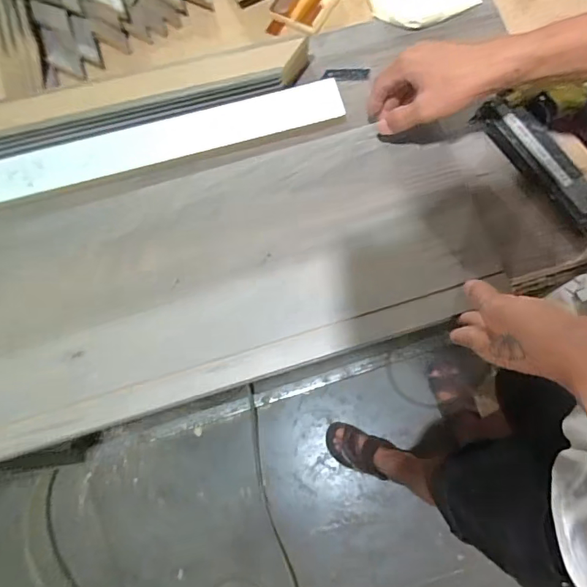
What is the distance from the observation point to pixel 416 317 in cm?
43.6

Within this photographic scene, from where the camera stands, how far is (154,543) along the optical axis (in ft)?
3.87

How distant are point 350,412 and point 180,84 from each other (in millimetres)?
974

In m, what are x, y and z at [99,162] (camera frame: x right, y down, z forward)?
(-0.209, -0.143, 0.526)

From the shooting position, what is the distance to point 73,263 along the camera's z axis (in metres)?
0.49

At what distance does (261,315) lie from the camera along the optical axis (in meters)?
0.46

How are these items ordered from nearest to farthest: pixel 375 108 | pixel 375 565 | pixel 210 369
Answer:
pixel 210 369, pixel 375 108, pixel 375 565

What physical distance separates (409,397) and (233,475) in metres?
0.53

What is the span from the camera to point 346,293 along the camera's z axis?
451 mm

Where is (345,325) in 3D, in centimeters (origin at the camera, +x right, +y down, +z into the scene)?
(5.2, 3.1, 44.1)

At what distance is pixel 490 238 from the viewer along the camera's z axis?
1.497ft

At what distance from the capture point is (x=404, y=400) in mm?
1242

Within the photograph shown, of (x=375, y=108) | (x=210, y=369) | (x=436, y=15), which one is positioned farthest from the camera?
(x=436, y=15)

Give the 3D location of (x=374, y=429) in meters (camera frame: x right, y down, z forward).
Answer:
(0.224, 0.371, 1.223)

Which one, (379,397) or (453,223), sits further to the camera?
(379,397)

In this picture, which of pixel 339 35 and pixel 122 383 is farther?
pixel 339 35

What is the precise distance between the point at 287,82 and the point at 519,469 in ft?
1.72

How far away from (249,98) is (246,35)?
0.418 feet

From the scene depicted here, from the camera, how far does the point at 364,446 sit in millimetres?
1176

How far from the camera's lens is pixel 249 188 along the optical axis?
49.9cm

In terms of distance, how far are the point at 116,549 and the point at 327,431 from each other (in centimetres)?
59.0

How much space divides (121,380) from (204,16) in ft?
1.52

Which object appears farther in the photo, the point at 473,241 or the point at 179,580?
the point at 179,580
